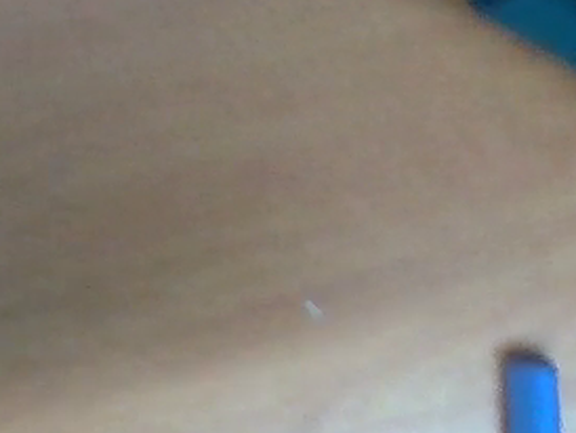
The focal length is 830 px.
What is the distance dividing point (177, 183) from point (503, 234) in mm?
76

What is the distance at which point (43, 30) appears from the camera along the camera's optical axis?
187mm

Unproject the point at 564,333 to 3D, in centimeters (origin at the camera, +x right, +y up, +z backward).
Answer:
(6.6, -2.8, -19.2)

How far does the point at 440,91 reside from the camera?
193 mm

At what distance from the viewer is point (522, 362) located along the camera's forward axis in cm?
19.0

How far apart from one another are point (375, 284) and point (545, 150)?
0.052m

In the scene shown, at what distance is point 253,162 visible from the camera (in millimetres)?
189

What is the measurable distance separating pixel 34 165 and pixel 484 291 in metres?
0.106

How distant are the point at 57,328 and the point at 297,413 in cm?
5.7

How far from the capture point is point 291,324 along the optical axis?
0.187 meters

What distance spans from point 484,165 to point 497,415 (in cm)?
5.9

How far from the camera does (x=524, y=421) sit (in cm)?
18.5

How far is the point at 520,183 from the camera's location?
0.633 feet

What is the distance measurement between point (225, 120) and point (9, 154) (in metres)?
0.048

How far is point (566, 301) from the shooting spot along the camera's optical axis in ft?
0.630

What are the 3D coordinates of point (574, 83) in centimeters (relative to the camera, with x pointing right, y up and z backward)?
(6.8, 3.1, -19.5)

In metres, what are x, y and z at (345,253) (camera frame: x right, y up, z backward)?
(0.013, -0.009, -0.189)

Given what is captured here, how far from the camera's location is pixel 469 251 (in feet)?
0.627
